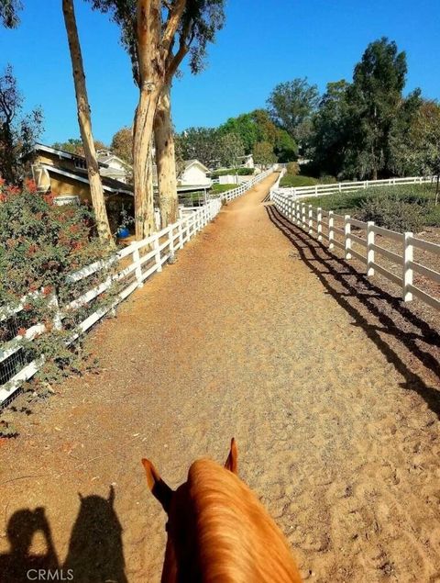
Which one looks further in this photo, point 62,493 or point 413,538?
point 62,493

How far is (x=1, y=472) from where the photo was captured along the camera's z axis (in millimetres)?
3781

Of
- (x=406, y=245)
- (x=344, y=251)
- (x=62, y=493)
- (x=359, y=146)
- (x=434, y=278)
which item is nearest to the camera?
(x=62, y=493)

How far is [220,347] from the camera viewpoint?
6660mm

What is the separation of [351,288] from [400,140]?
46.0m

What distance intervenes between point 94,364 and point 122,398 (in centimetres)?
101

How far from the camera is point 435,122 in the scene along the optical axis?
26734 millimetres

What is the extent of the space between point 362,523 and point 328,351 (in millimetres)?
3137

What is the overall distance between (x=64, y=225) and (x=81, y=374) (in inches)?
79.8

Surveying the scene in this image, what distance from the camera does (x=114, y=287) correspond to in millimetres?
7223

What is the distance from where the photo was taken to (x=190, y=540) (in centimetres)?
121

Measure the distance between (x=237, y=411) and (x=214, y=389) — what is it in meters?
0.66

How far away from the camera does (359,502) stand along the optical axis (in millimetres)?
3254

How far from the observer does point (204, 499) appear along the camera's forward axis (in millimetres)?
1304

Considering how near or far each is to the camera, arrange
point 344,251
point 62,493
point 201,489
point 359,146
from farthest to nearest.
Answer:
point 359,146
point 344,251
point 62,493
point 201,489

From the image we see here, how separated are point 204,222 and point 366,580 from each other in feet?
71.4

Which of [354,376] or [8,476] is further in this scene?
[354,376]

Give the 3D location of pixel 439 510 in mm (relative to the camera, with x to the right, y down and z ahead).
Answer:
(1542, 1533, 3086)

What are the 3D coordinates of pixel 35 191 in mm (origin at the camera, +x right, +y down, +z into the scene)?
(-2721, -1472, 6473)

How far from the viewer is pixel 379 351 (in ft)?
19.0

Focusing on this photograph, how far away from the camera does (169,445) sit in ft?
13.9

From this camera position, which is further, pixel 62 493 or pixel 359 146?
pixel 359 146

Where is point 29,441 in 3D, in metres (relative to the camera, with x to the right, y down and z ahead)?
(-1.85, 1.45, 4.28)
